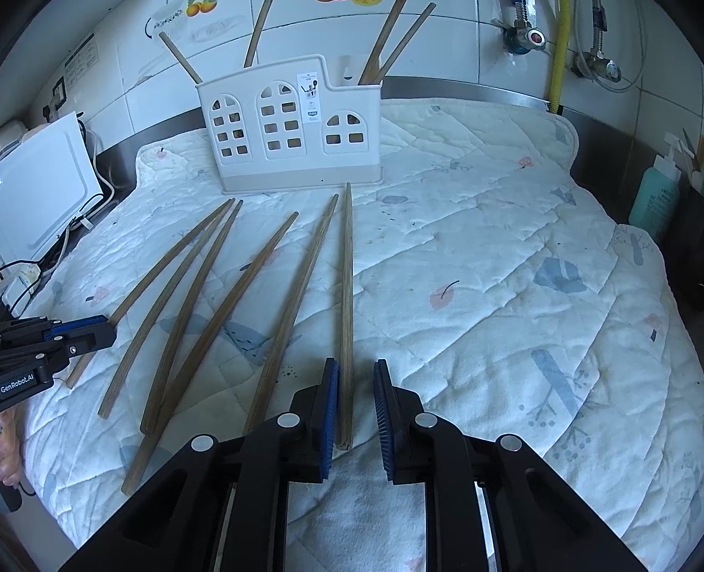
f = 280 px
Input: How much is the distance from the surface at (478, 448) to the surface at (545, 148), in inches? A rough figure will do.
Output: They're about 17 in apart.
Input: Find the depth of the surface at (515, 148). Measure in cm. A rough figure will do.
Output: It's about 32 cm away.
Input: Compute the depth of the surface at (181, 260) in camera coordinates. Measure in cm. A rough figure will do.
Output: Approximately 21 cm.
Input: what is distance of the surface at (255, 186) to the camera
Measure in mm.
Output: About 290 mm from the camera.
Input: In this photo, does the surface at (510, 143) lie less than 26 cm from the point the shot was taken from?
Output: No.
